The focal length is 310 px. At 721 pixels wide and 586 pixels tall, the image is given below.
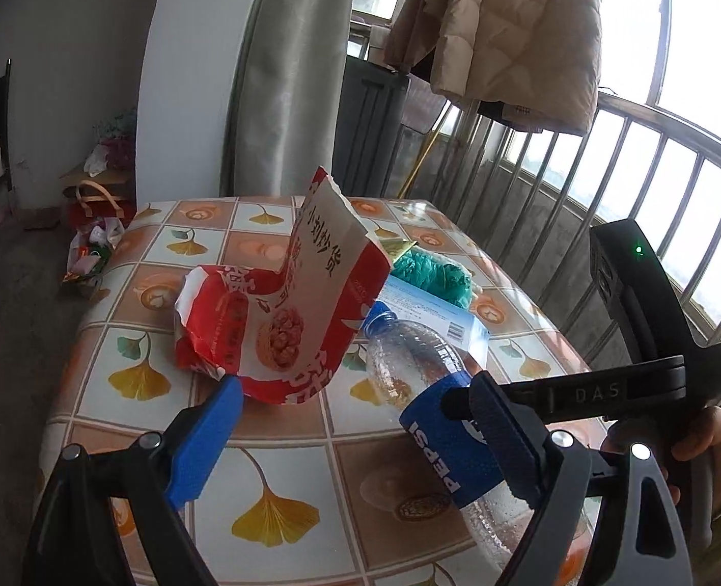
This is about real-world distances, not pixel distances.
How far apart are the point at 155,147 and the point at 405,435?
95.7cm

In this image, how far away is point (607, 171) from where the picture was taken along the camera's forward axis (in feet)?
2.367

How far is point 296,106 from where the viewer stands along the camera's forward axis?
0.758 meters

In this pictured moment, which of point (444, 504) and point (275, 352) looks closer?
point (444, 504)

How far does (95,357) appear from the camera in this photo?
0.615 feet

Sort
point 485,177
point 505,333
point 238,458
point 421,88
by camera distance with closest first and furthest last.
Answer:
1. point 238,458
2. point 505,333
3. point 421,88
4. point 485,177

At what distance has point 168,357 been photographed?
22.0cm

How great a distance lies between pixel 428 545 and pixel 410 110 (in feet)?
4.812

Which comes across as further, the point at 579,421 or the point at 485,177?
the point at 485,177

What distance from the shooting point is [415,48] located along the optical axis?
2.420 feet

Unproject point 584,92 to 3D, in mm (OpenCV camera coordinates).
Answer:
(596, -530, 538)

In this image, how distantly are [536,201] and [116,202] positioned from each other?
5.153ft

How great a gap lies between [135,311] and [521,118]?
3.630 ft

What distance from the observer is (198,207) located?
440 mm

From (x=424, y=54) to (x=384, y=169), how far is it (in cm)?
42.5

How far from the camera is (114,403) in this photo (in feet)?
0.549

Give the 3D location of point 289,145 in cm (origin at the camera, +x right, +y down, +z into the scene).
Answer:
(-20.4, -42.6, 81.8)

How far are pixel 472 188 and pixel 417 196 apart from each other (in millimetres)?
368

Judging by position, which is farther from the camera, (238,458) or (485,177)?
(485,177)

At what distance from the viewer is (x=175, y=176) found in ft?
2.524

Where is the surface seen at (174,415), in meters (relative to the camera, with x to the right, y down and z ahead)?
(-0.134, 0.088, 0.184)

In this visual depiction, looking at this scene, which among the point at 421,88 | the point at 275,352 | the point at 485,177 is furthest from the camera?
the point at 485,177

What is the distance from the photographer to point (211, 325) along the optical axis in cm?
24.1
